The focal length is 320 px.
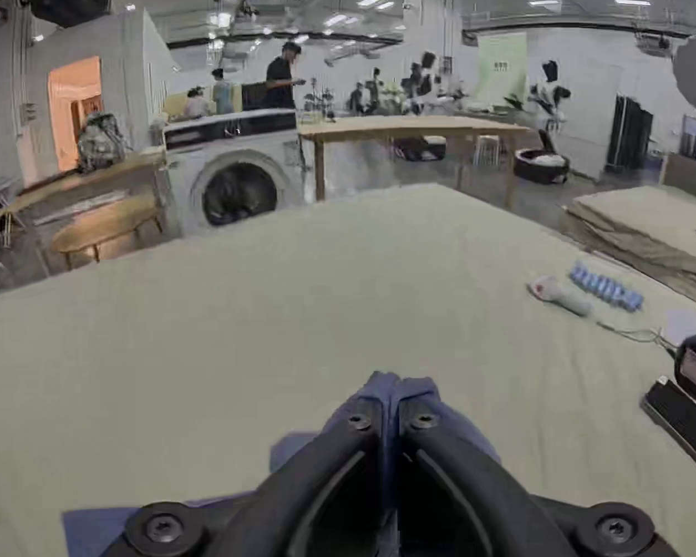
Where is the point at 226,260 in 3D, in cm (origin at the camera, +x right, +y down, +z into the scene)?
(-27.8, -3.8, 69.1)

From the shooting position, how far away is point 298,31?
21.047 feet

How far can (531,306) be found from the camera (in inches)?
19.51

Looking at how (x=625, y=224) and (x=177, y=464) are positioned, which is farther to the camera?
(x=625, y=224)

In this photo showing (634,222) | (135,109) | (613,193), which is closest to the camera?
(634,222)

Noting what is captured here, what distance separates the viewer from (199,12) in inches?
210.83

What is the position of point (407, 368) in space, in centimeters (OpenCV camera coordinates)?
(7.8, 12.3, 41.1)

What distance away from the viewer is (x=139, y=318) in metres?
0.515

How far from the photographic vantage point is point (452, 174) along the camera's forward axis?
142.72 inches

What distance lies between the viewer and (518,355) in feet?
1.333

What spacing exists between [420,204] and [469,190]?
241.8 cm

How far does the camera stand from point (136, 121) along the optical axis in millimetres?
4480

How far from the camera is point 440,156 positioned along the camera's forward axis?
163.32 inches

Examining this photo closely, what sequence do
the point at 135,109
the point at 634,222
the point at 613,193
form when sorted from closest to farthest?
the point at 634,222, the point at 613,193, the point at 135,109

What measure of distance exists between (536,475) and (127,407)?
515mm

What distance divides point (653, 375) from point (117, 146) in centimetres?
192.7

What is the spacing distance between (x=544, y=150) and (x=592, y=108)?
1.218 metres

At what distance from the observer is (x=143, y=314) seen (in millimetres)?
524

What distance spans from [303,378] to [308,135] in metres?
1.240

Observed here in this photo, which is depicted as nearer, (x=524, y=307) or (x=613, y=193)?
(x=524, y=307)

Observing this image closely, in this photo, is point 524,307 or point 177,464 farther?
point 524,307

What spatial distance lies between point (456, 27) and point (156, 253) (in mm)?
7391

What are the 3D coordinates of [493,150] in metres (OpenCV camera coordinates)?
(2.003, -1.787, 3.847)
